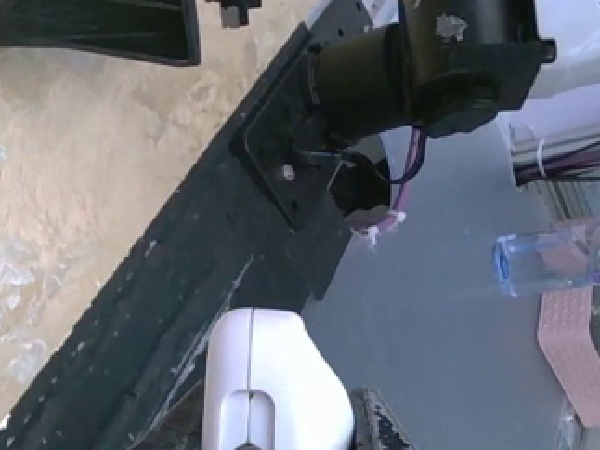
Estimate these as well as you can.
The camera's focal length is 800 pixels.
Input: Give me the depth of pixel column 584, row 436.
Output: approximately 87 cm
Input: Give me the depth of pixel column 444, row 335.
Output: approximately 62 cm
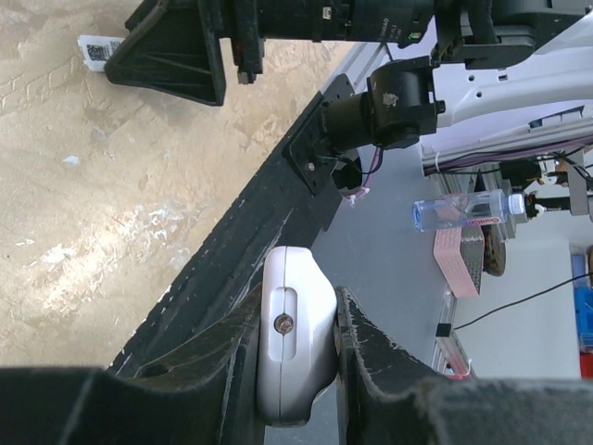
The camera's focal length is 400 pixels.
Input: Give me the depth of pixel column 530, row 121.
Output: approximately 70 cm
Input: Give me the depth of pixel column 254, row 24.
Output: approximately 23 cm
